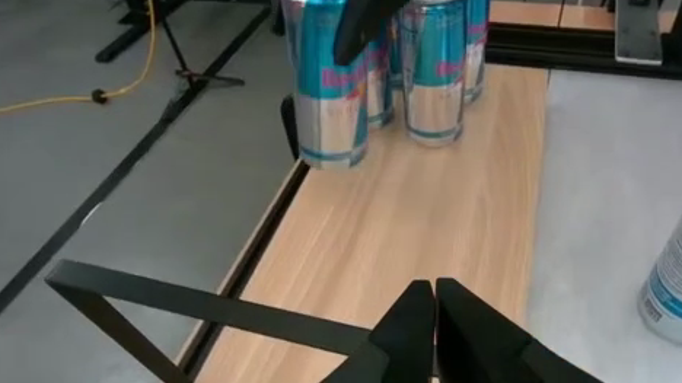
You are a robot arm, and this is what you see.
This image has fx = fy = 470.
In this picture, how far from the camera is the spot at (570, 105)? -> 503 mm
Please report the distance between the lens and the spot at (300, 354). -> 297 mm
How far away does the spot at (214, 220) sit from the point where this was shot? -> 1656 mm
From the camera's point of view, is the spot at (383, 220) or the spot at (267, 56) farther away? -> The spot at (267, 56)
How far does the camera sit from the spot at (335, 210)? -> 380 mm
